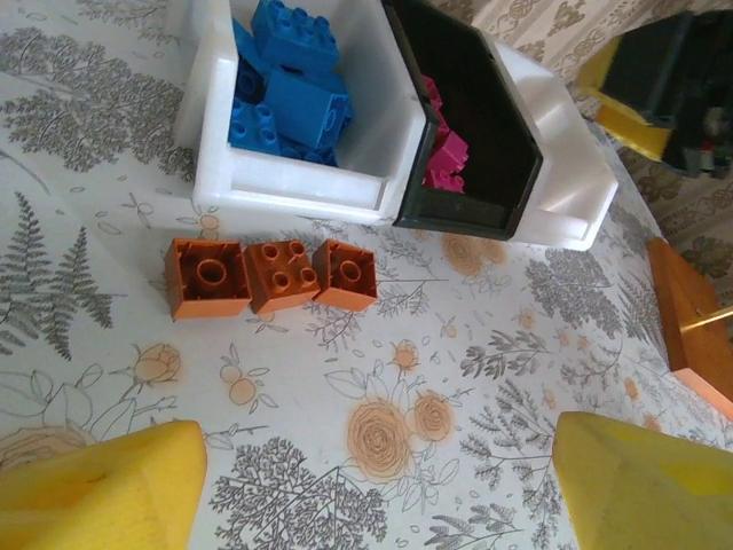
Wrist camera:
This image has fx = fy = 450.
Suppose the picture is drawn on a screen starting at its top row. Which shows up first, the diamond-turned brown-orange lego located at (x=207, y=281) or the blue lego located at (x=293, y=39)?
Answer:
the blue lego
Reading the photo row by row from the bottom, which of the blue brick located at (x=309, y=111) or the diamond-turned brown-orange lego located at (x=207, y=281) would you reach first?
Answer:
the diamond-turned brown-orange lego
